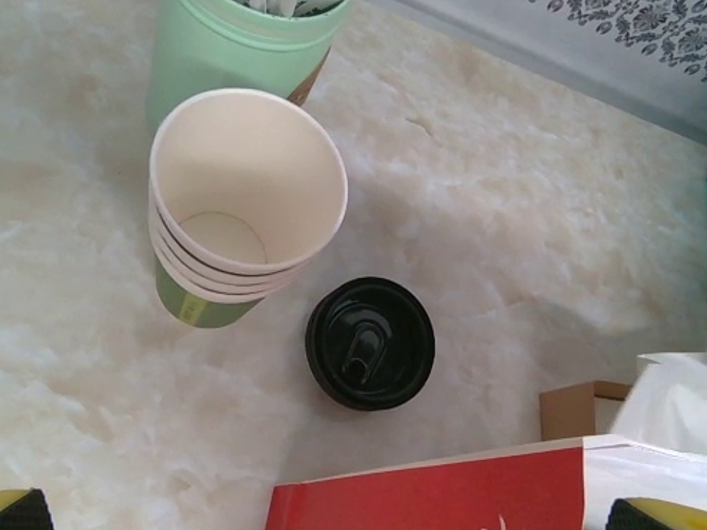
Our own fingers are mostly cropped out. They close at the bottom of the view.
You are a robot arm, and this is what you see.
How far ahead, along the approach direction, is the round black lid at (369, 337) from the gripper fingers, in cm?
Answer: 28.1 cm
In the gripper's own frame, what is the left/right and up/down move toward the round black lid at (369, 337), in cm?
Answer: 2.9 cm to the right and 11.5 cm down
